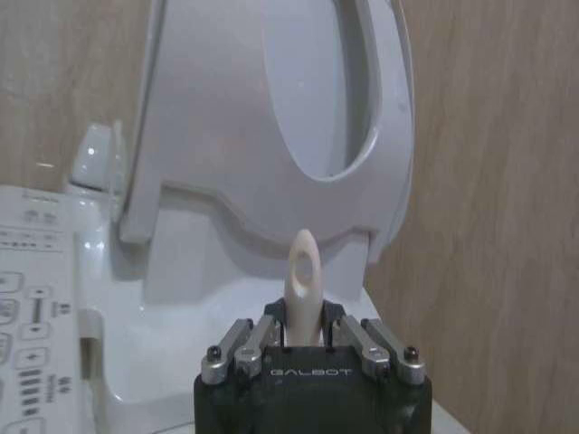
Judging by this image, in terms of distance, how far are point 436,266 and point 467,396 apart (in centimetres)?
21.5

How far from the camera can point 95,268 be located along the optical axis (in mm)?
258

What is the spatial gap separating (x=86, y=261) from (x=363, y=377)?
0.249 meters

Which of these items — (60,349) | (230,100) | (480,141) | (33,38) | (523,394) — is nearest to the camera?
(60,349)

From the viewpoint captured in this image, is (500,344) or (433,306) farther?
(433,306)

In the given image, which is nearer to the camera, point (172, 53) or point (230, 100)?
point (172, 53)

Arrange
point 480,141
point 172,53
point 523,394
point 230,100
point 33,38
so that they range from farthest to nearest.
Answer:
point 480,141
point 523,394
point 33,38
point 230,100
point 172,53

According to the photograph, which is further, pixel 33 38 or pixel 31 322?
pixel 33 38

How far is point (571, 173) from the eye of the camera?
0.531 m

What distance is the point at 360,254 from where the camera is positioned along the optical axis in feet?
1.439

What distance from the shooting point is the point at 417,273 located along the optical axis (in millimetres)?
725

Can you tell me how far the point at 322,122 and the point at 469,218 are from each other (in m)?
0.434

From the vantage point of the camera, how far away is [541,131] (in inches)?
22.40

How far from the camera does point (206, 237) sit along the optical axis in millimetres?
294

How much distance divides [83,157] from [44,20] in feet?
0.709

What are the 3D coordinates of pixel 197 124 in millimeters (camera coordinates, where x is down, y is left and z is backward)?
(-64, 81, -259)

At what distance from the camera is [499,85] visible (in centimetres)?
63.1

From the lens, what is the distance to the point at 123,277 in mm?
267

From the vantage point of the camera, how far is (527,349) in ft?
1.807

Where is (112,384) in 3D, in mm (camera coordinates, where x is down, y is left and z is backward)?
(92, 133, -220)

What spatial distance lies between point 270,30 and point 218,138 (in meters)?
0.162

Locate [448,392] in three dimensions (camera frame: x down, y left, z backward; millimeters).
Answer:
(285, -352, -644)

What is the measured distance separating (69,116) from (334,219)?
0.440 m
